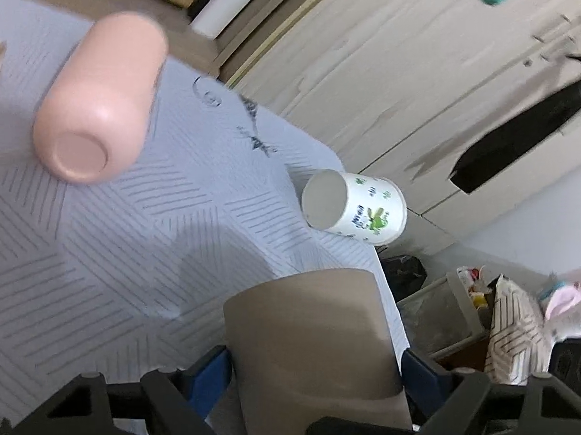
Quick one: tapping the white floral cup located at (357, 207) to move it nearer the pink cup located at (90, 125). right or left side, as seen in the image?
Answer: Right.
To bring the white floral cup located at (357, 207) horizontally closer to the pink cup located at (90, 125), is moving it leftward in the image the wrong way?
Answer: No.
